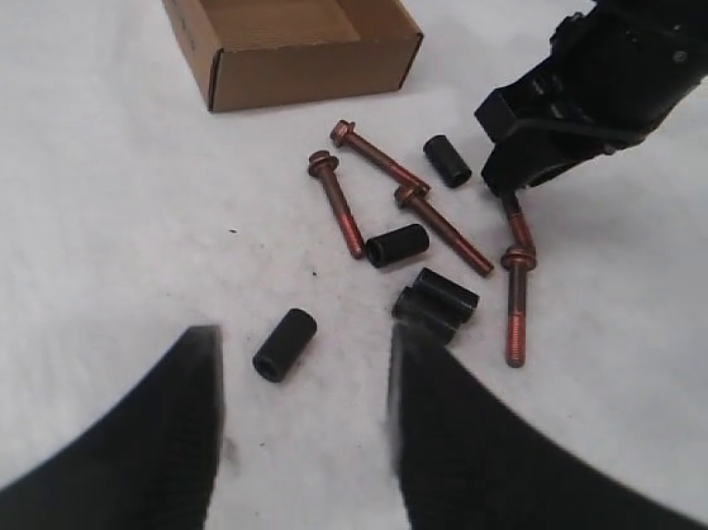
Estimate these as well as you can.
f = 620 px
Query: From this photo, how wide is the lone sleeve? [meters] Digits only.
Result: 0.02
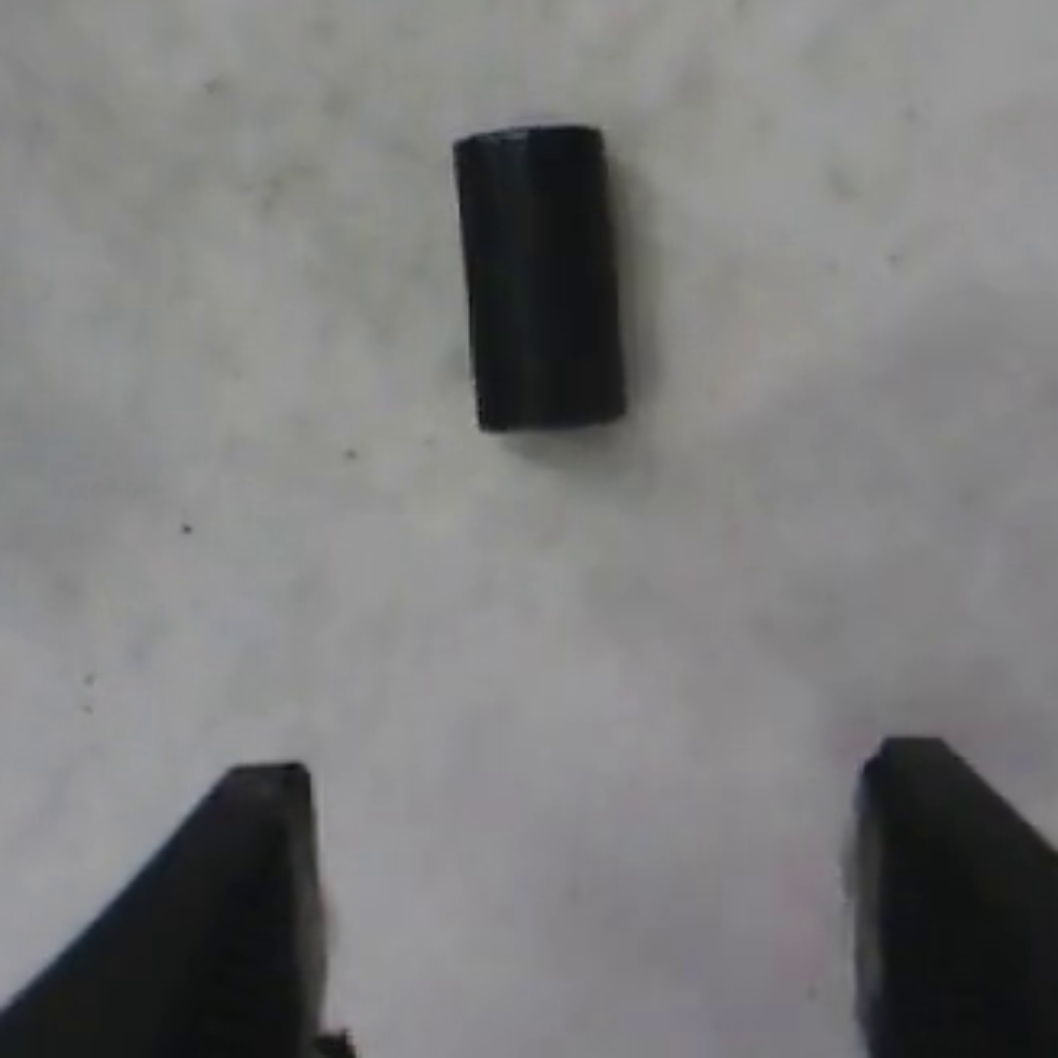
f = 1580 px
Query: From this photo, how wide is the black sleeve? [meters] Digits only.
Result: 0.02
